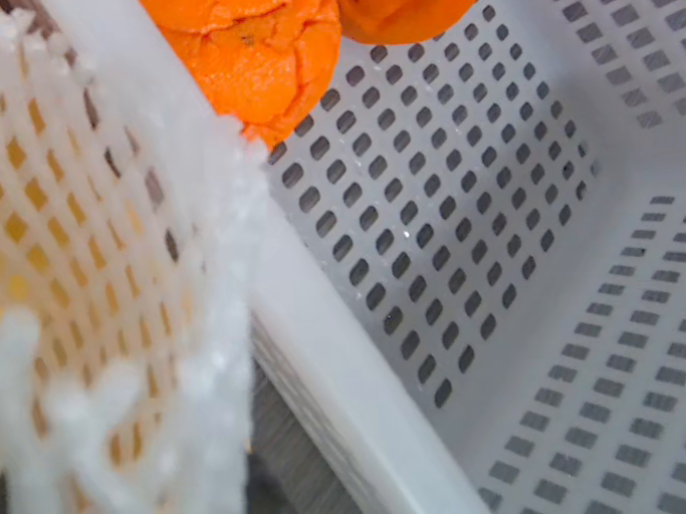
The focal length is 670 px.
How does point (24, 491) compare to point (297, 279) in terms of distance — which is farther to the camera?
point (297, 279)

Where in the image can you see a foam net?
(82,269)

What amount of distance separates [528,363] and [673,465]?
0.052 meters

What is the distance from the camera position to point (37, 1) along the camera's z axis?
88 millimetres

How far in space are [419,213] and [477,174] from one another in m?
0.035

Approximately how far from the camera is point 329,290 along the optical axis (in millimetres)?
109

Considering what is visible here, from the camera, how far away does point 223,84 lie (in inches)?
6.06

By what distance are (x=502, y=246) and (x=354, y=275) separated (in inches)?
2.72

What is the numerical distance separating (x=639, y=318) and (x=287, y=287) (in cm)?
20.2

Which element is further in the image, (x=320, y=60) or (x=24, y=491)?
(x=320, y=60)

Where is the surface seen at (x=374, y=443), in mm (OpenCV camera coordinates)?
(3, 24, 110)

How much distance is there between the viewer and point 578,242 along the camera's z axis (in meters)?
0.312

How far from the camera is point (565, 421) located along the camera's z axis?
0.835 feet

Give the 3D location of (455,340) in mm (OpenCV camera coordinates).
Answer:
(35, 25, 273)

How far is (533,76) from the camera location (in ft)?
1.046

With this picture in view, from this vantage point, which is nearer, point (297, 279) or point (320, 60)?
point (297, 279)

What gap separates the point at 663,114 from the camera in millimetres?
328

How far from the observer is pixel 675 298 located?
11.00 inches
